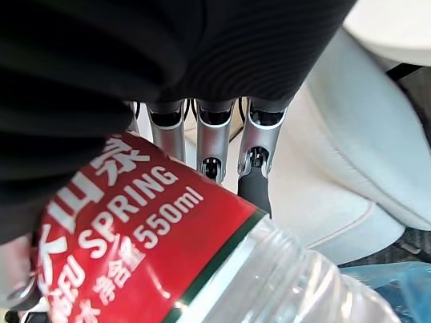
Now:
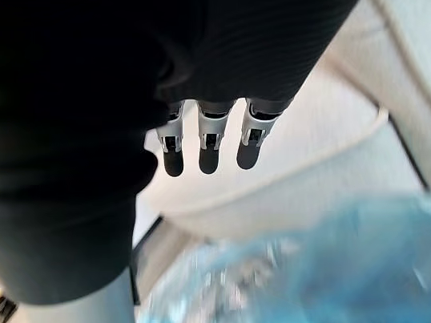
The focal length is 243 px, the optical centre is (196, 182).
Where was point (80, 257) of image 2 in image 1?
on the gripper
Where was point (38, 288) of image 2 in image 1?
on the gripper
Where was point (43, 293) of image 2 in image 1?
on the gripper
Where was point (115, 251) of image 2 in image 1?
on the gripper
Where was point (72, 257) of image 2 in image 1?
on the gripper
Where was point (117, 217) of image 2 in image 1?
on the gripper
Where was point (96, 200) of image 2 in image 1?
on the gripper
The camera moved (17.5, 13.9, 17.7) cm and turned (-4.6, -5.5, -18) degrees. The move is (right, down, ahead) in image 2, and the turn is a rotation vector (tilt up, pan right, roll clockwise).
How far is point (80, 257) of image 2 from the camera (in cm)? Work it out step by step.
In image 1: it moves with the camera, so can't triangulate
Depth: about 6.4 cm
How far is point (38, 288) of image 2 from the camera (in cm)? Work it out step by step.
In image 1: it moves with the camera, so can't triangulate
Depth: about 6.6 cm
